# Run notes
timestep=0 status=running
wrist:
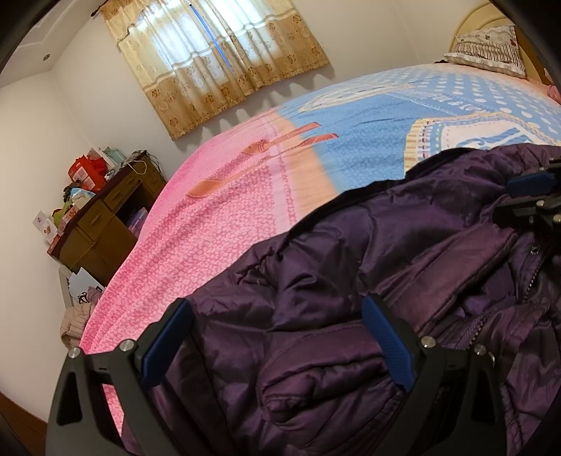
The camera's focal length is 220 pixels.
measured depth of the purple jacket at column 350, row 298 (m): 0.121
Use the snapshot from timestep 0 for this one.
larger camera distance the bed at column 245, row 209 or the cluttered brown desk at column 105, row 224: cluttered brown desk
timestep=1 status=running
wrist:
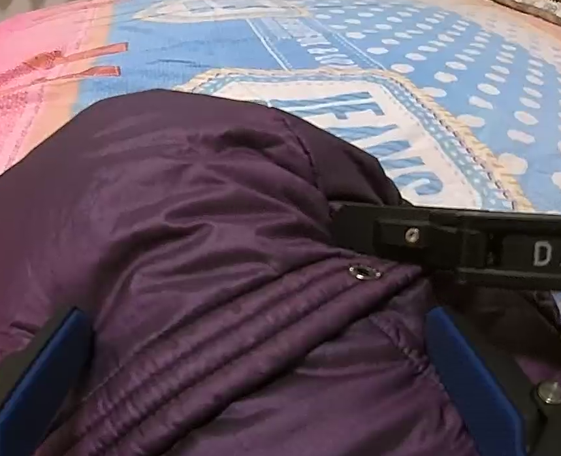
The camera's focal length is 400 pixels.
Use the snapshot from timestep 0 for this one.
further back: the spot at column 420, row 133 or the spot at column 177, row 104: spot at column 177, row 104
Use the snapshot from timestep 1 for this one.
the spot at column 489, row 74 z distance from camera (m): 0.476
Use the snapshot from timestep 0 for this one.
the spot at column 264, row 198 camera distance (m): 0.248
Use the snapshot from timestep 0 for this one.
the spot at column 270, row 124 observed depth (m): 0.547
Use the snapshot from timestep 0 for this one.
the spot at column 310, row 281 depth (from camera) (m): 0.125
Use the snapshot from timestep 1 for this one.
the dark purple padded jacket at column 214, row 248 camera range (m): 0.133
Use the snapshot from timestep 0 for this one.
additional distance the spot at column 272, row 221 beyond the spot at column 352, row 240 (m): 0.072
